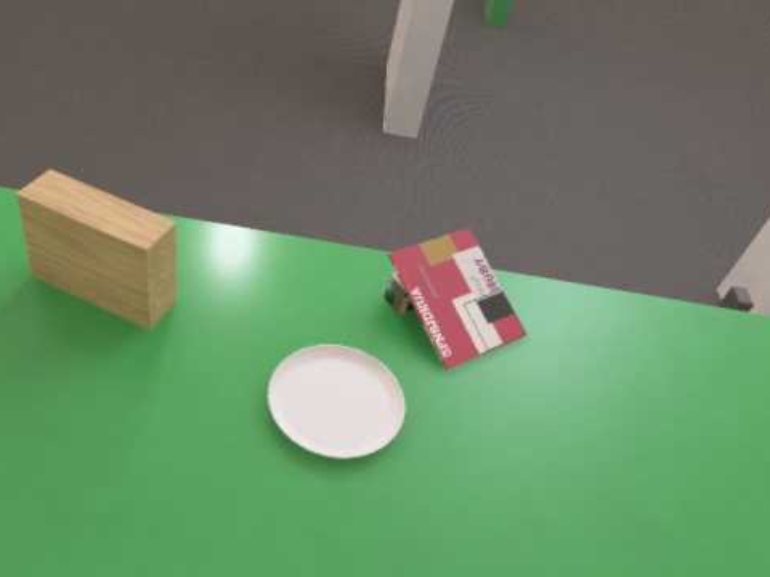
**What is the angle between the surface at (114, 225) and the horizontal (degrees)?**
1

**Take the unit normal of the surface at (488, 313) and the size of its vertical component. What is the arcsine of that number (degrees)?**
67

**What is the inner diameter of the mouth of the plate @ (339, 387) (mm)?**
137

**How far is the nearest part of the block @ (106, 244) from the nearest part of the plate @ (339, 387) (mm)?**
143

